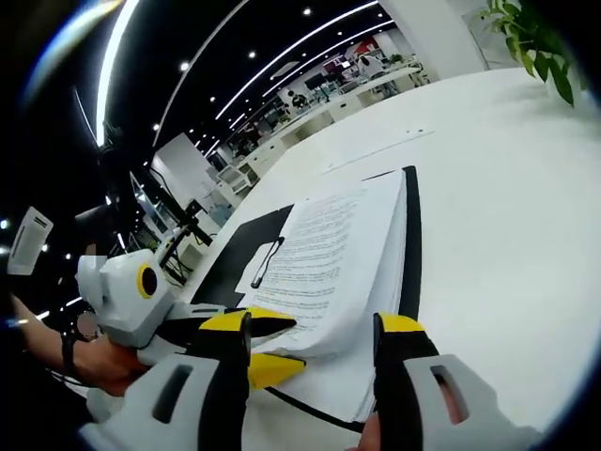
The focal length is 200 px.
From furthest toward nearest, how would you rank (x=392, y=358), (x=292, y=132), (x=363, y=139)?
(x=292, y=132)
(x=363, y=139)
(x=392, y=358)

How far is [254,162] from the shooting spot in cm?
279.7

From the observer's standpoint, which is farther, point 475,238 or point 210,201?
point 210,201

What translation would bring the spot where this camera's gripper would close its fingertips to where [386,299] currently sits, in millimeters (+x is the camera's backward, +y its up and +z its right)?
(-17, 7, 58)

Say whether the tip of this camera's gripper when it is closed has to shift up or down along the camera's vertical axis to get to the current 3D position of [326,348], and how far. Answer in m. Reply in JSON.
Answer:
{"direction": "down", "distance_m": 0.031}

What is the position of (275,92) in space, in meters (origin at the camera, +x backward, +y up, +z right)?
(-4.768, 4.042, -0.961)

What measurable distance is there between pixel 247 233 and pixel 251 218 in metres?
0.086

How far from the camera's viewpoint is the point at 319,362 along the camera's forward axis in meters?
0.133

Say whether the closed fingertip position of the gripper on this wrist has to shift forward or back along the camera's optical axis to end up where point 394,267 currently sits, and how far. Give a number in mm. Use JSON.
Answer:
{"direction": "forward", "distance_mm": 34}

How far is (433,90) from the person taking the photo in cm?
48.4

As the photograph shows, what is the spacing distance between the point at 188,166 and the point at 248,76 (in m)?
2.828

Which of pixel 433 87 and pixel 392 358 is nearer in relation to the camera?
pixel 392 358

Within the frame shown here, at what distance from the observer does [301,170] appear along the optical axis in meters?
0.586

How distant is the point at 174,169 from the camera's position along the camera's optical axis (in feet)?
11.611

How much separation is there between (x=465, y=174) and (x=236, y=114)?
6064 millimetres

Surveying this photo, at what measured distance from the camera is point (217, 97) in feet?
12.677

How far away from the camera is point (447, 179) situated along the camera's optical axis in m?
0.198

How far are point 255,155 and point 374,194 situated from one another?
9.360 ft

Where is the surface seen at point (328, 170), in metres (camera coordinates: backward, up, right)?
(-0.452, 0.140, 0.047)

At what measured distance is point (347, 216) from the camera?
0.835ft

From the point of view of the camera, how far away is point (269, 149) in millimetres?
2579

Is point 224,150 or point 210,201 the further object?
point 224,150

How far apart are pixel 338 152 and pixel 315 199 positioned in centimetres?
23.0

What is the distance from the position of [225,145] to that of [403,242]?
223.55 inches

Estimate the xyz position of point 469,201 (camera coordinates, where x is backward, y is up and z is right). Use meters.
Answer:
(-0.158, 0.030, 0.170)

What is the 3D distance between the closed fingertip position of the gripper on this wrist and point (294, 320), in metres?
0.054

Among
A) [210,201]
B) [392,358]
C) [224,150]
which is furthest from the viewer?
[224,150]
